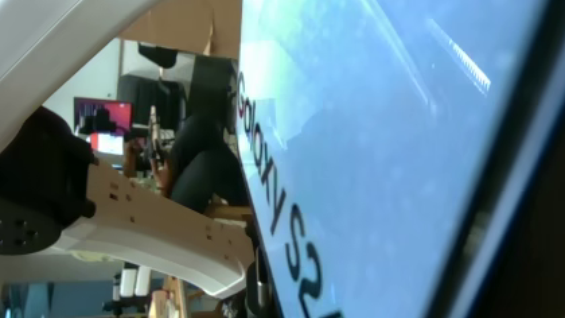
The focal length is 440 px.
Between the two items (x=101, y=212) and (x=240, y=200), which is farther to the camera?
(x=240, y=200)

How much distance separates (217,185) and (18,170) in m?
1.431

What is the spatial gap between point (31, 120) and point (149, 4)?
0.143 m

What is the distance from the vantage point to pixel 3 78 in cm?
22.1

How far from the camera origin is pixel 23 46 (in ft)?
0.694

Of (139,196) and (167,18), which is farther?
(167,18)

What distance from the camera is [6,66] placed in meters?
0.217

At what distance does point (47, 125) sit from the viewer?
11.77 inches

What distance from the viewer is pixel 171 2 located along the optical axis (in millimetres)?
815

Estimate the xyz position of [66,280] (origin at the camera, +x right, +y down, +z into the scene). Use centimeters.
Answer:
(-189.5, 106.9, 374.8)

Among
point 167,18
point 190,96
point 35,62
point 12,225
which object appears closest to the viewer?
point 35,62

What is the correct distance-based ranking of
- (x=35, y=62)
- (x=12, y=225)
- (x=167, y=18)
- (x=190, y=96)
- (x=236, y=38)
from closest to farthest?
(x=35, y=62) → (x=12, y=225) → (x=167, y=18) → (x=236, y=38) → (x=190, y=96)

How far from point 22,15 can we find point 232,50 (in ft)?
2.379

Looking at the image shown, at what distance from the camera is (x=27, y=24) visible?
0.205 meters

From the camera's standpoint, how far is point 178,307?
1633 mm

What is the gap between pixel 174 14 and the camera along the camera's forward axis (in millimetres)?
828

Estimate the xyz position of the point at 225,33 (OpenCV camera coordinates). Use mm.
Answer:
(-116, -254, 887)

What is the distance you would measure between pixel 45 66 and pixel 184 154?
1707mm

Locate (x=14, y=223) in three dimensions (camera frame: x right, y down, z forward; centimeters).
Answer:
(-17.2, 4.1, 27.3)

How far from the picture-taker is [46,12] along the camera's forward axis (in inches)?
7.95

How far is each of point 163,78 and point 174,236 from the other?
10.824ft

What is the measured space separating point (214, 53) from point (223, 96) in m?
2.658

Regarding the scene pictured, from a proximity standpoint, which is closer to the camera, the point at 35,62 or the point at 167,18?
the point at 35,62
